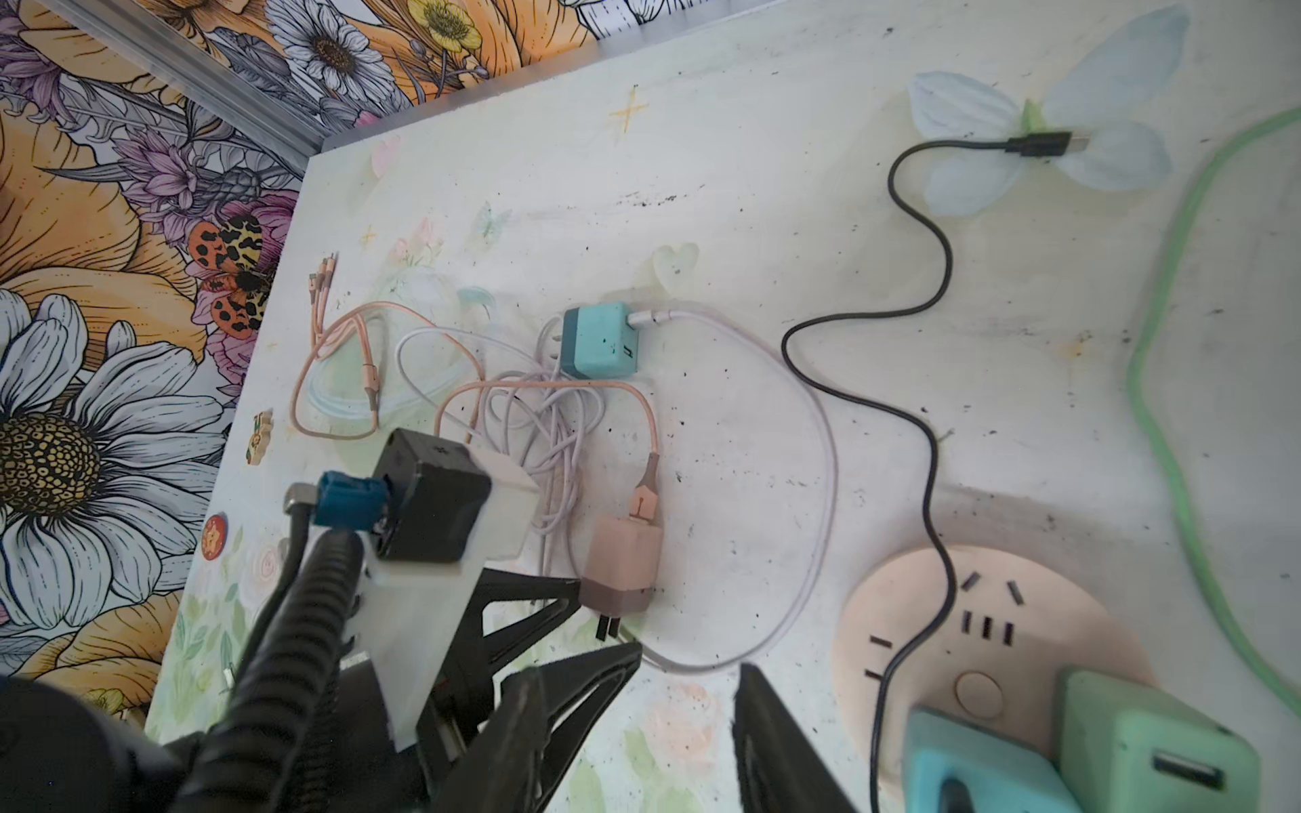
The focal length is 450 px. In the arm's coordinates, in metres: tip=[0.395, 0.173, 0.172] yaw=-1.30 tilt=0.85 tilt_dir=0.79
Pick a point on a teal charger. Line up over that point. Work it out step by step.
Teal charger: at (598, 340)
Where the gripper would land: (788, 606)
Error right in the picture ≈ -0.099 m
Error up in the picture ≈ 0.146 m
Picture right, in the arm's axes = (cos(yaw), sin(yaw)) = (cos(-1.30), sin(-1.30)) = (0.267, -0.964)
Picture up, in the arm's axes = (-sin(yaw), cos(yaw)) = (0.964, 0.267)
Move = error right × picture right + error up × picture up = -0.099 × (0.267, -0.964) + 0.146 × (0.964, 0.267) = (0.114, 0.134) m
Target = tip + move = (0.395, 0.173) + (0.114, 0.134) = (0.509, 0.307) m
Distance to move = √(0.114² + 0.134²) = 0.176 m
Lined up to begin with (within 0.02 m)? 0.176 ≥ 0.02, so no
